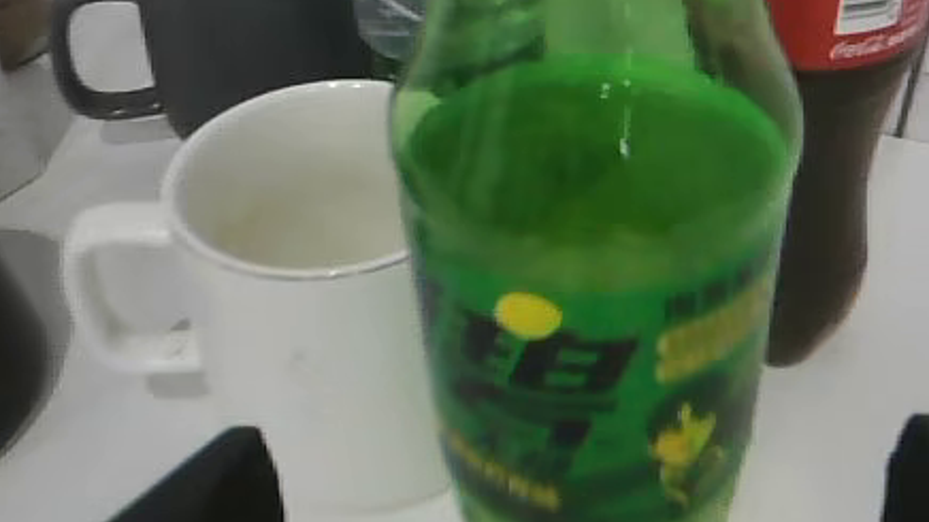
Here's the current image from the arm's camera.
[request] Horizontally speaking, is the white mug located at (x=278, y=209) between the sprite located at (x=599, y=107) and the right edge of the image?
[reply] No
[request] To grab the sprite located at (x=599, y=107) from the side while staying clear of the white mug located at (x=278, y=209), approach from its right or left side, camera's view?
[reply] Right
